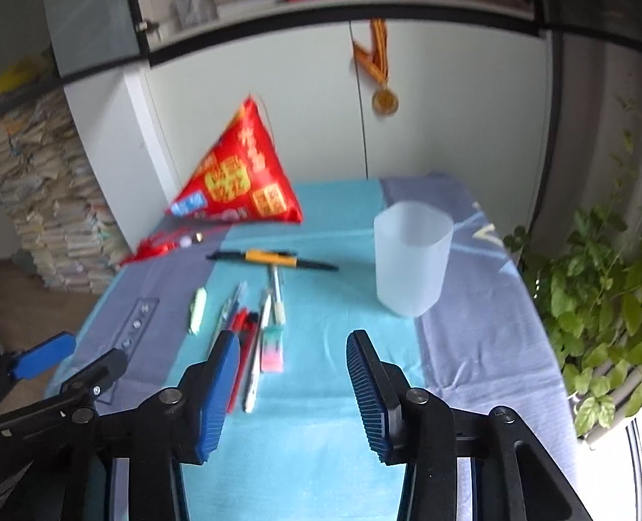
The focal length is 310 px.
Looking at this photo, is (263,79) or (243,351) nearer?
(243,351)

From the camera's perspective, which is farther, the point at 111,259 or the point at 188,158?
the point at 111,259

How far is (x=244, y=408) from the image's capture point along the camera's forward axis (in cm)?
24.7

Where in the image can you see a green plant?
(618,297)

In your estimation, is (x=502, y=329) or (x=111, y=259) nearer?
(x=502, y=329)

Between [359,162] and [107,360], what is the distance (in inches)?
28.20

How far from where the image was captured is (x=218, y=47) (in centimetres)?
56.4

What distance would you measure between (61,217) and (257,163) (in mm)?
1105

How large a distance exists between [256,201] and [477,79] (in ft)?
2.00

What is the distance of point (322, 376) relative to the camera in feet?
0.89

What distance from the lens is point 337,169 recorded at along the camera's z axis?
768 mm

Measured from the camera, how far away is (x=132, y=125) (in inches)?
24.42

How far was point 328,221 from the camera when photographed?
1.528 ft

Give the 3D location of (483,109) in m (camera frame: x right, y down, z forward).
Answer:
(0.419, -0.374, 0.625)

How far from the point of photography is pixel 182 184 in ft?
2.65

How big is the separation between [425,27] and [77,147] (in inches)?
42.12

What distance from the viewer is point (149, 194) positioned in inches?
29.81

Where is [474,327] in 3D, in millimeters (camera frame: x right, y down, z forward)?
(161, 70, 288)
